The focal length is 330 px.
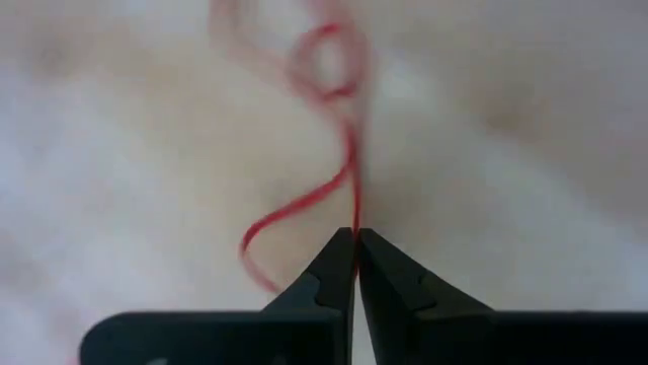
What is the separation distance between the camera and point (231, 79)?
11.9 cm

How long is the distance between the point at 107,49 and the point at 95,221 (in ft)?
0.243

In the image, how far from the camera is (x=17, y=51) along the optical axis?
0.145 meters

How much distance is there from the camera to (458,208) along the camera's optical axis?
0.104 m

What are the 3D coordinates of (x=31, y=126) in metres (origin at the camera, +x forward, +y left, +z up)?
(0.148, 0.135, 0.027)

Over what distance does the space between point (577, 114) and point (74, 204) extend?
0.645 ft

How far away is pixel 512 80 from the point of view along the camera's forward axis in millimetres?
95

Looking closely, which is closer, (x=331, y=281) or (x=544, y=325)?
(x=544, y=325)

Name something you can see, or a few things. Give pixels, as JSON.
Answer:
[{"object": "red rubber band", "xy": [315, 193]}]

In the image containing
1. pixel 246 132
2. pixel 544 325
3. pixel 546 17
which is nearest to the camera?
pixel 544 325

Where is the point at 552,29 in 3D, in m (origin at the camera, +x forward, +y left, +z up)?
(0.091, -0.063, 0.044)

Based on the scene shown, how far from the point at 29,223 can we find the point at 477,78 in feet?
0.670

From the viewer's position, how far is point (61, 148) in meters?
0.145

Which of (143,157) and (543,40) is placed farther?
(143,157)

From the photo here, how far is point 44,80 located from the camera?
0.143m

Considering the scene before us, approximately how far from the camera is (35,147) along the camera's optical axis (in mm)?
150

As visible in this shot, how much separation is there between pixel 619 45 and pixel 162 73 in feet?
0.485

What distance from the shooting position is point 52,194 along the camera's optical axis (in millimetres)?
151
